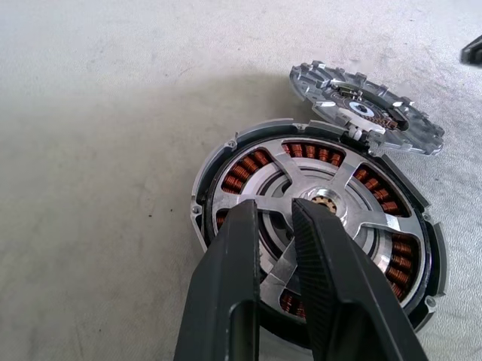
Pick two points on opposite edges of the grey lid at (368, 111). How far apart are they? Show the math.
Actual size ≈ 9.6 cm
Endpoints: (290, 71), (441, 149)
Size in pixels = √((441 - 290)² + (149 - 71)²) = 170 px
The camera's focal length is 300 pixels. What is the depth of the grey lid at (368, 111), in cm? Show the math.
Depth = focal length × actual size / size in pixels = 300 × 9.6 / 170 = 16.9 cm
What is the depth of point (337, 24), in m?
0.254
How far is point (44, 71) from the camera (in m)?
0.179
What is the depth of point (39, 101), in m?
0.162
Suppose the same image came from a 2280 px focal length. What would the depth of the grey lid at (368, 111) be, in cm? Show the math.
Depth = focal length × actual size / size in pixels = 2280 × 9.6 / 170 = 128.8 cm
